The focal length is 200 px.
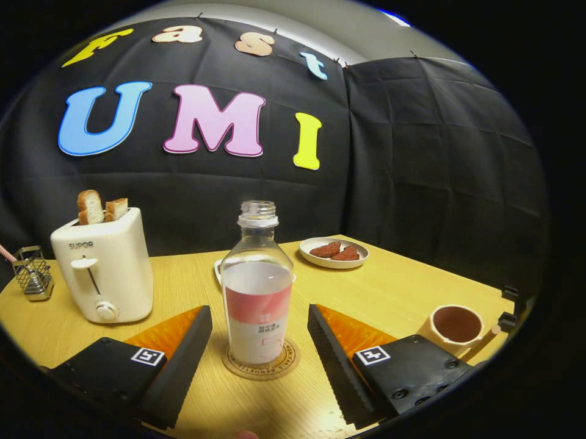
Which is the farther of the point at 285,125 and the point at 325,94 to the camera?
the point at 325,94

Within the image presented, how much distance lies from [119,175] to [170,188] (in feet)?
0.53

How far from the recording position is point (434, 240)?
32.04 inches

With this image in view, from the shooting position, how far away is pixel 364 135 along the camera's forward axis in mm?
1046

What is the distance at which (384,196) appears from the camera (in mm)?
1010

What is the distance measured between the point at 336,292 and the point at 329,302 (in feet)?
0.13

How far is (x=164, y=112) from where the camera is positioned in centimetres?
41.0

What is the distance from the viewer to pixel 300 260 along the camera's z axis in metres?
0.50

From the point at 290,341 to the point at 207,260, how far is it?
33.0 cm

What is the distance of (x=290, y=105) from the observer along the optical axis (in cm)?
72.7

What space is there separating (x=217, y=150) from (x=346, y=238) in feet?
1.96

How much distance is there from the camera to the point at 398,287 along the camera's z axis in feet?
1.29

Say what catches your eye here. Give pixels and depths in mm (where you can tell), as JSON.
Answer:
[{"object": "cream toaster", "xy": [105, 271], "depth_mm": 140}, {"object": "little wire basket", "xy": [31, 273]}, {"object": "cup", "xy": [455, 328]}, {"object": "bottle", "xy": [257, 286], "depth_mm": 133}, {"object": "table", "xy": [394, 292], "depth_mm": 371}, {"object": "white plate", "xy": [334, 259], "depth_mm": 499}]

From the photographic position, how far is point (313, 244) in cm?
61.5

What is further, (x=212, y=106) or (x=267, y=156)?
(x=267, y=156)

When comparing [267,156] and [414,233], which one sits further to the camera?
[414,233]

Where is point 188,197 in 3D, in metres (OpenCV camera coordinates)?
(-0.298, -0.077, 0.517)

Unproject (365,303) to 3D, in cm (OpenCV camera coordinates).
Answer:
(14.4, 17.7, 33.0)
